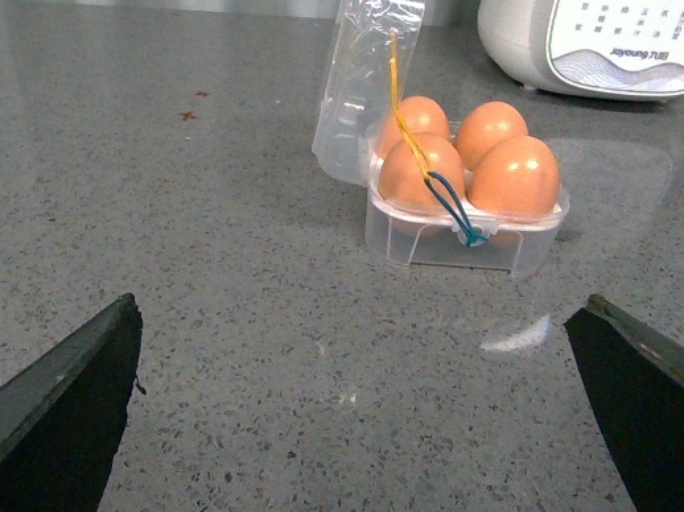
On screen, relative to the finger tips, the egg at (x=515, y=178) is higher.
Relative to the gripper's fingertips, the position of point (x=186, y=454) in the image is lower.
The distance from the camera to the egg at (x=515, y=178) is 249 millimetres.
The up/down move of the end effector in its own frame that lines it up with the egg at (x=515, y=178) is 45 millimetres down.
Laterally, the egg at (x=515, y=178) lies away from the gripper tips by 90 millimetres right.
